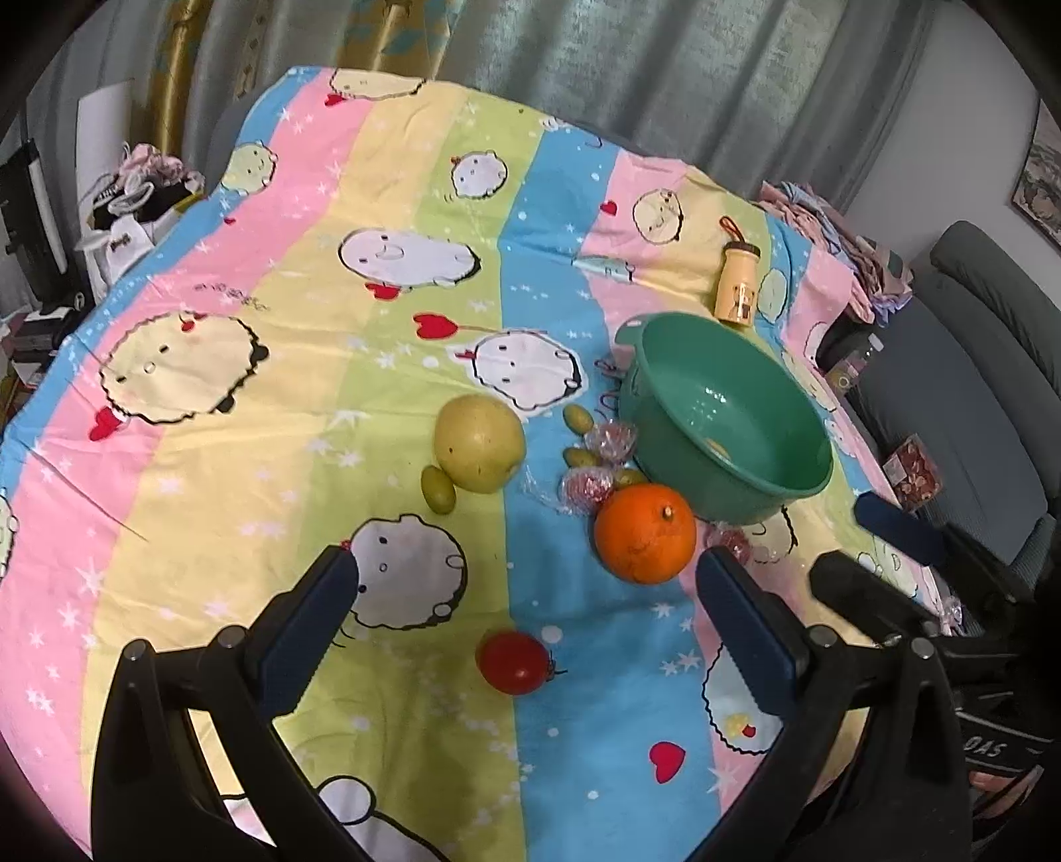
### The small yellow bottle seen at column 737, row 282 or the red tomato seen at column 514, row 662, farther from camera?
small yellow bottle

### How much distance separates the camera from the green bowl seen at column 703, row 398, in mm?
395

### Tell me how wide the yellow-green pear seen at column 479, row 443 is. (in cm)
5

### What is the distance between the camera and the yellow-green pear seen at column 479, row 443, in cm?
23

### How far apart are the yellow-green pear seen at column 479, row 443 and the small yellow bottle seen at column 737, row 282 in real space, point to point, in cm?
55

